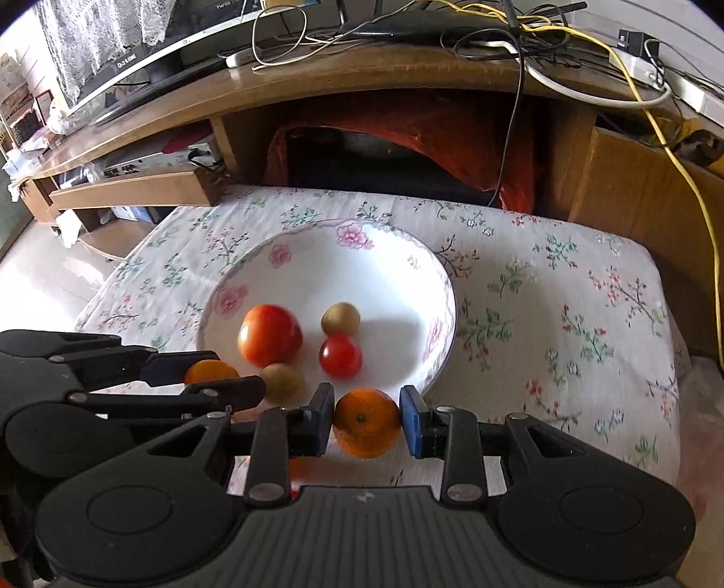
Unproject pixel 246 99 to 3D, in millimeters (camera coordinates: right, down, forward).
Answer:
(-121, -220, 278)

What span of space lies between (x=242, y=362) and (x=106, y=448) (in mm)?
154

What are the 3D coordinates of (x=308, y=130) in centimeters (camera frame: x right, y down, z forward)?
(-7.2, -23.6, 38.2)

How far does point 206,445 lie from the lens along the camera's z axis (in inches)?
2.73

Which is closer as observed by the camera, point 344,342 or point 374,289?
point 344,342

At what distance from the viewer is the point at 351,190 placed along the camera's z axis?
0.388 meters

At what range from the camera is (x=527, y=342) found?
0.708ft

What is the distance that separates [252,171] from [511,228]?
33.3 cm

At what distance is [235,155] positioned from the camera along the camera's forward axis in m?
0.377

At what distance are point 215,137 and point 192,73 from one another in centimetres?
27.4

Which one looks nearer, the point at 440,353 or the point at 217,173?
the point at 440,353

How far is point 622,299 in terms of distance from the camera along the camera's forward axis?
0.701 feet

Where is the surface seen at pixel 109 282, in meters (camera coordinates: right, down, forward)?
(-0.311, -0.039, 0.324)

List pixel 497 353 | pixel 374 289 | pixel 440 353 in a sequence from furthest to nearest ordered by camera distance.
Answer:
pixel 374 289
pixel 497 353
pixel 440 353

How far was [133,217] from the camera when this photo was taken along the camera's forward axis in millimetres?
666

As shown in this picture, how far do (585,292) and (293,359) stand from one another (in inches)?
9.09

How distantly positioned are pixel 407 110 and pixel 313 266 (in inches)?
9.33

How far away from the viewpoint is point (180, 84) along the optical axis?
17.36 inches

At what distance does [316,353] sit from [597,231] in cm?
27.7

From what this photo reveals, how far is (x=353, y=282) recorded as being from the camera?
265 mm

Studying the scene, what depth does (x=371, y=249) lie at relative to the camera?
0.875 ft

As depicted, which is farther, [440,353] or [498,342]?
[498,342]

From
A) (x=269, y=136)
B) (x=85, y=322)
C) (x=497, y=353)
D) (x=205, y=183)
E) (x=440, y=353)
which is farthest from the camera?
(x=269, y=136)
